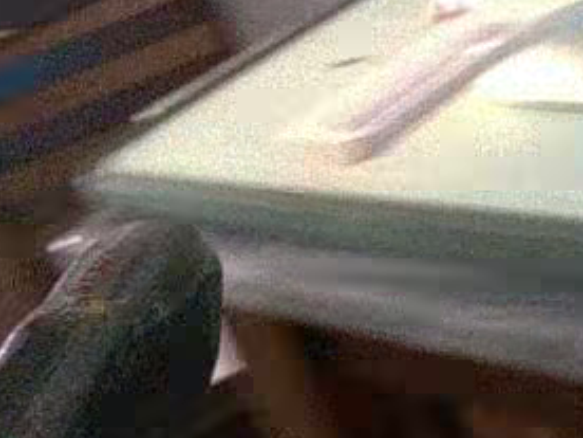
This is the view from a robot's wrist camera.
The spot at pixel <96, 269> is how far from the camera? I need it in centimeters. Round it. Somewhere near 9 cm.
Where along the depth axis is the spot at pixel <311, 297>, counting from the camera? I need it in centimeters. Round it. It's 31 cm away.
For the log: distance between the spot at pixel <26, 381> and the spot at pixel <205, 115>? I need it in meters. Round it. Roughly 0.37 m.
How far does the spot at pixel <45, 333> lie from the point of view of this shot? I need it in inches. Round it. I'd say 3 in.
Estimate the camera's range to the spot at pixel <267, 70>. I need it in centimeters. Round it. The depth is 47 cm.
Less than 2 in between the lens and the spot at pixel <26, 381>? no
